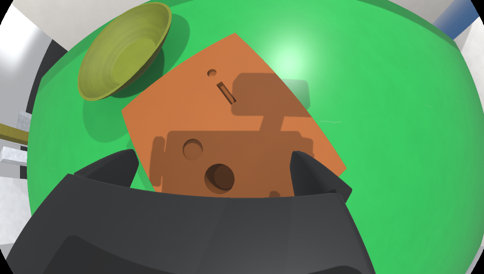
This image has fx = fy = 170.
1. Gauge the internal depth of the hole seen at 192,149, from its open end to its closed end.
0.003 meters
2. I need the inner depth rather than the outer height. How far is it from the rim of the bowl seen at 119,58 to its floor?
0.041 meters
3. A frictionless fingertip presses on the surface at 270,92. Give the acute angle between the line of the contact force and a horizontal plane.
90°
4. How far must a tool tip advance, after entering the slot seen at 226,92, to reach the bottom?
0.007 meters
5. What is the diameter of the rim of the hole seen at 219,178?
0.023 meters
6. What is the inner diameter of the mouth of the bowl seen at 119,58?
0.156 meters
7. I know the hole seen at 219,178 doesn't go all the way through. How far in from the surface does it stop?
0.035 meters
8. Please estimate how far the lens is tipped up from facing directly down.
11°
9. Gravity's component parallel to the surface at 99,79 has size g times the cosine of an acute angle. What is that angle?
46°
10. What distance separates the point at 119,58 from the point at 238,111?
0.224 meters
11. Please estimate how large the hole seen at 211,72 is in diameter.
0.008 meters
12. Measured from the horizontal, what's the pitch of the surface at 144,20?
46°
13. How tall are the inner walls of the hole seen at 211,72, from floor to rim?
0.004 meters
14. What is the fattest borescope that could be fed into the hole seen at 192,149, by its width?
0.017 meters
